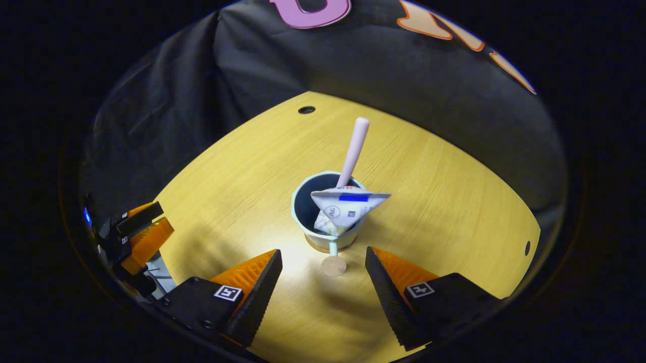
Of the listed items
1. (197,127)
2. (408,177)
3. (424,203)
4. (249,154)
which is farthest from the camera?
(197,127)

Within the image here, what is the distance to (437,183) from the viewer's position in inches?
11.60

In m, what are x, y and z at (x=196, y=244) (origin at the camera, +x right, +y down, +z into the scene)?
(-0.289, 0.152, 0.259)

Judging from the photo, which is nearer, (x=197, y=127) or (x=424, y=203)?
(x=424, y=203)

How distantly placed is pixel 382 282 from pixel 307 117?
0.508m

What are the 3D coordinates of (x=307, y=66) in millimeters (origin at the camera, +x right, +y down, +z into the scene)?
(-55, -449, 396)

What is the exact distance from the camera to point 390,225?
258 mm

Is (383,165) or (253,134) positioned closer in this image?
(383,165)

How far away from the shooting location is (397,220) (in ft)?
0.853

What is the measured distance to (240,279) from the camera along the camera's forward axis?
0.084 meters

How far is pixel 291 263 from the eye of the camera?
0.237 metres

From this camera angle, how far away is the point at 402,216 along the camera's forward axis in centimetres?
26.3

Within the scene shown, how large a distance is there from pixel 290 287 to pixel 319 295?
0.157 ft

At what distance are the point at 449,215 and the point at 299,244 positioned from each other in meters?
0.294

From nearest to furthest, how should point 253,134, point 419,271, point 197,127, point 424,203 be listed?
point 419,271
point 424,203
point 253,134
point 197,127

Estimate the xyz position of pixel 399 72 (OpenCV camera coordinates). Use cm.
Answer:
(18.6, -31.3, 26.7)

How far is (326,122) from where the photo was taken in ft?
1.463

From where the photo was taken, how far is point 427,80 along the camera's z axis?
0.780 ft

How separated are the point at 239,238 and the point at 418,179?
39.2 cm

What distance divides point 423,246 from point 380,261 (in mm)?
174

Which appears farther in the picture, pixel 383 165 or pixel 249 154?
pixel 249 154

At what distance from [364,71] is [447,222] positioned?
45.9cm

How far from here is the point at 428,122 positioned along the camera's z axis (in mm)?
333
